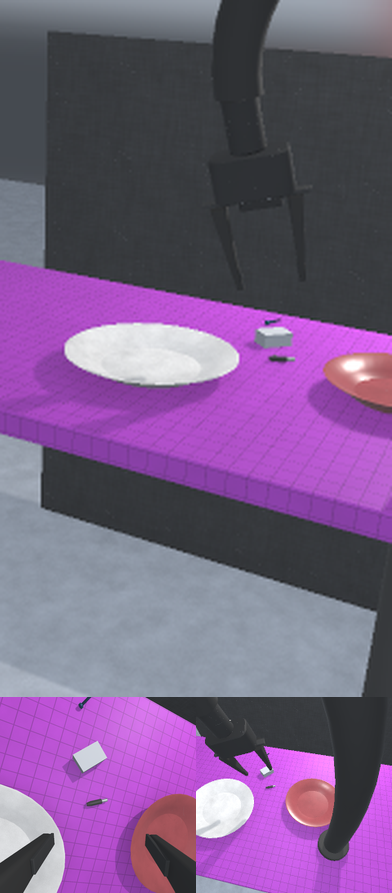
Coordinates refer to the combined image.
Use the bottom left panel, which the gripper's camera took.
how much the gripper must go left-right, up-down and front-back for touching the bolt?
0.03 metres left / 0.16 metres up / 0.12 metres forward
So if I just push forward from here, do I pass within 0.041 metres of the block? (Y/N)
N
Tell me which way, left or right, the TCP should go for the plate at (171,827).
right
